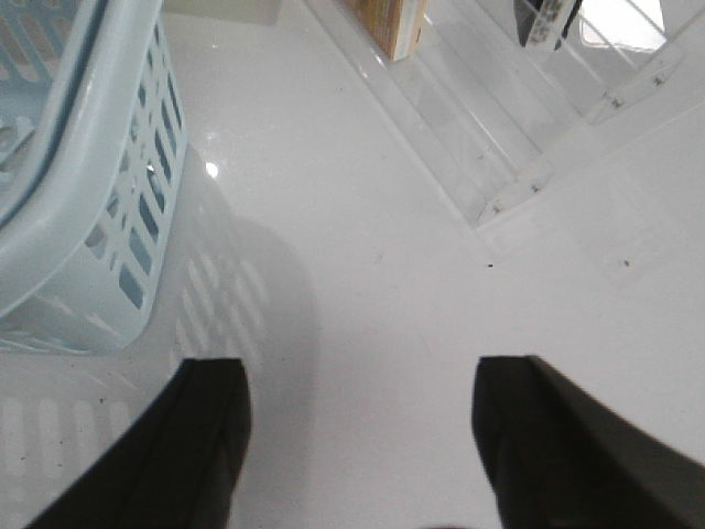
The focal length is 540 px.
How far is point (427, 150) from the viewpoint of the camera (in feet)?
1.246

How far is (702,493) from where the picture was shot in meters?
0.069

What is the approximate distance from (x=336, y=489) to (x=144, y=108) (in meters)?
0.217

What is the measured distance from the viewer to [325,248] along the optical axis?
1.139 ft

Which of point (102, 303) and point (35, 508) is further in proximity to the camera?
point (35, 508)

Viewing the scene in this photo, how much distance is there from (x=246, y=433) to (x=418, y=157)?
0.295 m

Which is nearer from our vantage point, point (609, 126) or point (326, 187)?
point (326, 187)

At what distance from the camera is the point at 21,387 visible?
306 millimetres

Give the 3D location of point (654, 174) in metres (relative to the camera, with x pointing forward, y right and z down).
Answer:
(0.381, 0.213, -0.054)

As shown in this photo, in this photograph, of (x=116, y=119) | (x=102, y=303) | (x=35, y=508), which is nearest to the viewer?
(x=116, y=119)

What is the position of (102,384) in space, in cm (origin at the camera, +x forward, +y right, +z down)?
(30.8, -13.9, 7.5)

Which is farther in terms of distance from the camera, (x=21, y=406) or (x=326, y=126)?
(x=326, y=126)

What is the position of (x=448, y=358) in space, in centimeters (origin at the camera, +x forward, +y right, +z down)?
(32.4, 6.0, 6.4)

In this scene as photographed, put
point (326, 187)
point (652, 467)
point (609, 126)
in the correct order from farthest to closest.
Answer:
point (609, 126) > point (326, 187) > point (652, 467)

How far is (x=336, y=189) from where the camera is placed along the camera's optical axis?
364mm

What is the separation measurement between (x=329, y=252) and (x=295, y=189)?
51 mm

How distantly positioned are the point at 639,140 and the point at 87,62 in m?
0.367

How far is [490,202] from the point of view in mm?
365

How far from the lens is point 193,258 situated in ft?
1.114

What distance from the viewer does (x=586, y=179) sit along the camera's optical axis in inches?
14.84

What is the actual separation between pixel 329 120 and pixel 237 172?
7.6 centimetres

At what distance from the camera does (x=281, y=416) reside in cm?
30.7

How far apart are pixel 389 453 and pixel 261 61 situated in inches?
11.25
